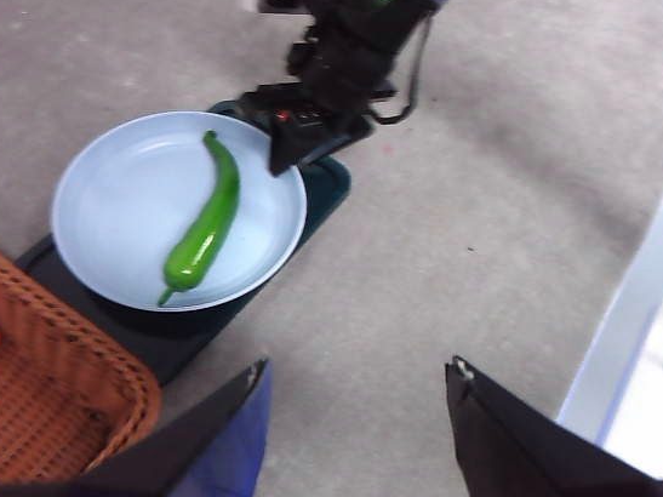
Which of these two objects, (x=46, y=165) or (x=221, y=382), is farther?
(x=46, y=165)

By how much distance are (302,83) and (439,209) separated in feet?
0.561

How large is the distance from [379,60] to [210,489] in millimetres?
346

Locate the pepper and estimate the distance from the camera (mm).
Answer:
(204, 223), 459 mm

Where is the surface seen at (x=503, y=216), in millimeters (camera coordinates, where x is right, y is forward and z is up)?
(159, 503, 30)

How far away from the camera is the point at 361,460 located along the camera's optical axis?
38.6cm

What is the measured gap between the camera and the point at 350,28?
14.68 inches

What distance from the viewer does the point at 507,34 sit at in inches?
25.00

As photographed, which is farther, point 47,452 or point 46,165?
point 46,165

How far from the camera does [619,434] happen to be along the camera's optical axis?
404 millimetres

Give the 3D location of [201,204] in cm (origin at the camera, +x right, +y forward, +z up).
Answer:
(-11.3, 48.9, 3.8)

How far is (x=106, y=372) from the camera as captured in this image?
0.359 meters

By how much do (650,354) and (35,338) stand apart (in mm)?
467

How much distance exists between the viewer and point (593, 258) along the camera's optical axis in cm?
48.4

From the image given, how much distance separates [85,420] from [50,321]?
7.2 cm

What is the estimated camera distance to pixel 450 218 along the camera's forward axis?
49.8 cm

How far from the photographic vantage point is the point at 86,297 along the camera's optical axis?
0.439 m

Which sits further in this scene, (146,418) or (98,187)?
(98,187)

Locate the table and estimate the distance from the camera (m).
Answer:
[474,216], 0.501 m

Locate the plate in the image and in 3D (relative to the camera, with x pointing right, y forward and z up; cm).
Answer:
[110,203], at (-18.6, 48.0, 3.8)
